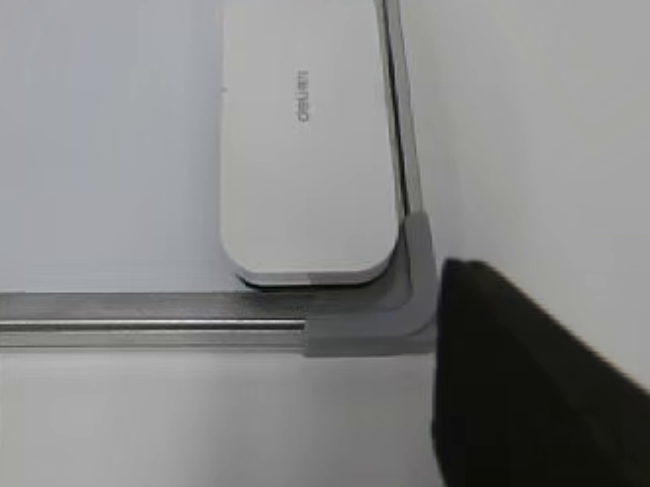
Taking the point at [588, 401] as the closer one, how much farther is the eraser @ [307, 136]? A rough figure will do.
Approx. 25 centimeters.
